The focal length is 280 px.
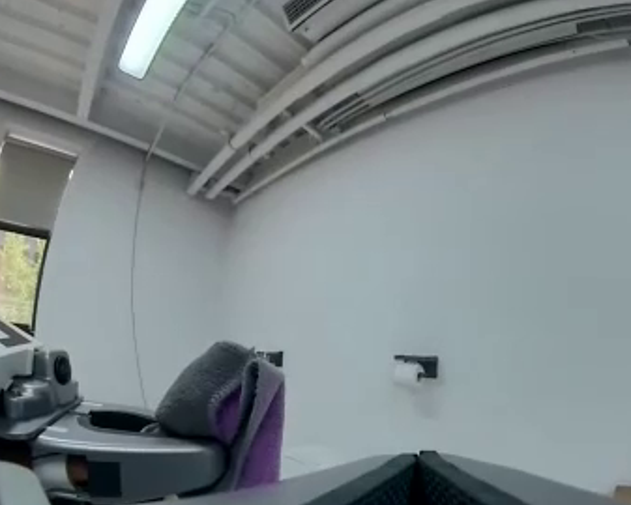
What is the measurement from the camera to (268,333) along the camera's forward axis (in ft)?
6.614

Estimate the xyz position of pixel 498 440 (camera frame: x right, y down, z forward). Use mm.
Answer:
(620, 670, 712)

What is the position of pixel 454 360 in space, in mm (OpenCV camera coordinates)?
(528, 418, 955)

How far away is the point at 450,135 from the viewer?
132.1cm

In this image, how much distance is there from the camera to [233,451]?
14.7 cm

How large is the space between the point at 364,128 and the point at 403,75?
0.392 m

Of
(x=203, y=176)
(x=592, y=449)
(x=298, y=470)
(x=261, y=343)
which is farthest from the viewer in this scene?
(x=203, y=176)

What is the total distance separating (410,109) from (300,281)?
4.008 ft

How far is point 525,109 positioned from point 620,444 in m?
1.452

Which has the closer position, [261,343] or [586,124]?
[586,124]

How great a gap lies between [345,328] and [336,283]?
273 millimetres

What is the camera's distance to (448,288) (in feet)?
3.521

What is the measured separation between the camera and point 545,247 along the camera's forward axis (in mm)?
811

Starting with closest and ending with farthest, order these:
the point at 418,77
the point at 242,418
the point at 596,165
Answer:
the point at 242,418 < the point at 596,165 < the point at 418,77

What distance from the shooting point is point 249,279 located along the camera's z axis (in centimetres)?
243.8

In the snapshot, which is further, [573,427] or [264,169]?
[264,169]

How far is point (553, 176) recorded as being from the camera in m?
0.862

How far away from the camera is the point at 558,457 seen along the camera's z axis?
1.738 ft

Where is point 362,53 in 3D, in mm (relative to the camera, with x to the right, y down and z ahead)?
(163, -985, 1307)

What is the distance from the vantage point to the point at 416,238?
1.278 m

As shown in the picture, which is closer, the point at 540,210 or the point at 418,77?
the point at 540,210

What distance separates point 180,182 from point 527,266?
2.972 m

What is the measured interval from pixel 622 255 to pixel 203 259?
307.7cm
